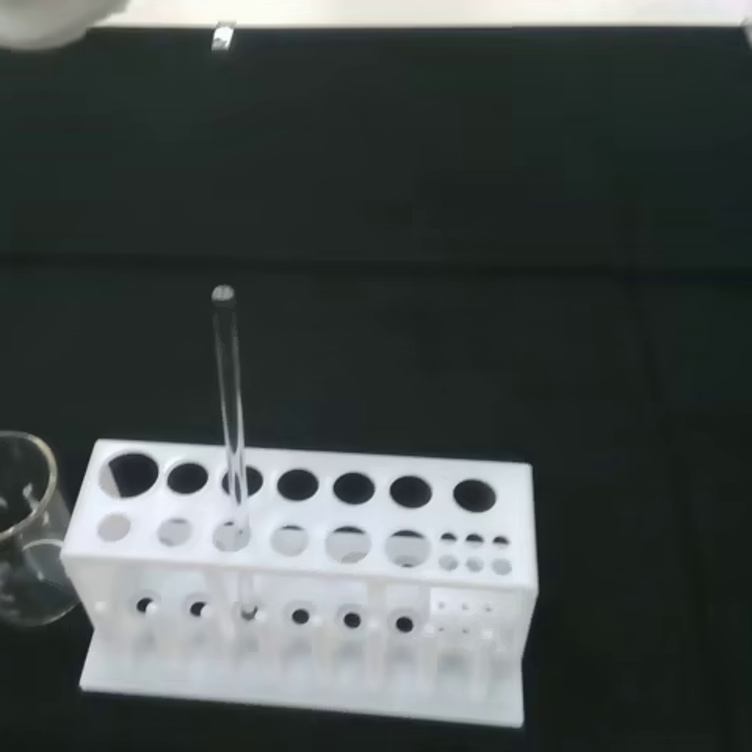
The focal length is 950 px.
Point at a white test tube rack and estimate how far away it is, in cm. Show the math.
Location: (383, 622)
Opposite edges: (63, 561), (535, 596)
Span in pixels = sqrt((535 - 63)**2 + (596 - 561)**2) = 473 px
True span ~ 22.5 cm
Distance from the camera = focal length * true span / span in pixels = 950 * 22.5 / 473 = 45.2 cm
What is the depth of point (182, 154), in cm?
81.6
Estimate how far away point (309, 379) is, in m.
0.644
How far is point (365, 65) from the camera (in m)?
0.896
